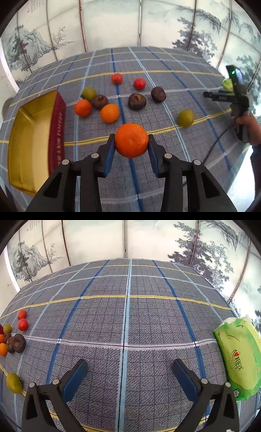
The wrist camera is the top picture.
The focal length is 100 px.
[INFO] the checked tablecloth at (x=175, y=95) ↔ the green fruit at (x=186, y=118) distance: 0.093 m
[INFO] the checked tablecloth at (x=175, y=95) camera distance: 0.249 m
[INFO] the green fruit at (x=186, y=118) depth: 0.175 m
[INFO] the point at (x=201, y=92) observed depth: 0.263 m
[INFO] closer to camera (the point at (x=85, y=161) vs the point at (x=83, y=77)): The point at (x=85, y=161)
